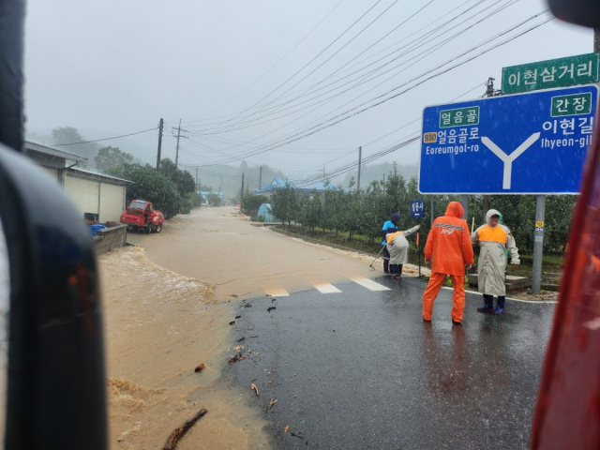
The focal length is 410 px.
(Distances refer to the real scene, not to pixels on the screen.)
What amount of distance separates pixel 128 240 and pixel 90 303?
1900 centimetres

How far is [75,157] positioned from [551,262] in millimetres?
17701

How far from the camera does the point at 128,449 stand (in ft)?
9.75

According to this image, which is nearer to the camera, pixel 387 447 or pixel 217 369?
pixel 387 447

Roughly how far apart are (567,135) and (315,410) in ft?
24.4

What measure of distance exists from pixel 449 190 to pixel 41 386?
964 centimetres

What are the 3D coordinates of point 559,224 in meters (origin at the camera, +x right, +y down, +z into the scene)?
(9.55, -0.02, 14.97)

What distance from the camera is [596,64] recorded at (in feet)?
25.6

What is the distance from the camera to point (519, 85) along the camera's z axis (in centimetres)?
871

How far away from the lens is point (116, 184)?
2308 centimetres

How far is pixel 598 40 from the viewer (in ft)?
26.5

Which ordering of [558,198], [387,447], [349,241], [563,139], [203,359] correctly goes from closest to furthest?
1. [387,447]
2. [203,359]
3. [563,139]
4. [558,198]
5. [349,241]

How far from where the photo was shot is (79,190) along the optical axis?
693 inches

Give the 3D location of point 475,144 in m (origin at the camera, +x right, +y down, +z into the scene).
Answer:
(3.90, -1.78, 9.02)

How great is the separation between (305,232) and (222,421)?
78.2 feet

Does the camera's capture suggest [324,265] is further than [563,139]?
Yes

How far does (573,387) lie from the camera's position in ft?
2.46

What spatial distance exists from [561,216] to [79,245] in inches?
699

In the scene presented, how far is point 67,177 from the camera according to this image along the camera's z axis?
16328mm

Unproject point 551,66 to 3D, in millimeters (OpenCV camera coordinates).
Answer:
(5094, -3216, 8219)

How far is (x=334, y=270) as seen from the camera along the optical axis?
11.6m

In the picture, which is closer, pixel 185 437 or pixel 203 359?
pixel 185 437

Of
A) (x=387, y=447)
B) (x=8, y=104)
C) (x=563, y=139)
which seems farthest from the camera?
(x=563, y=139)
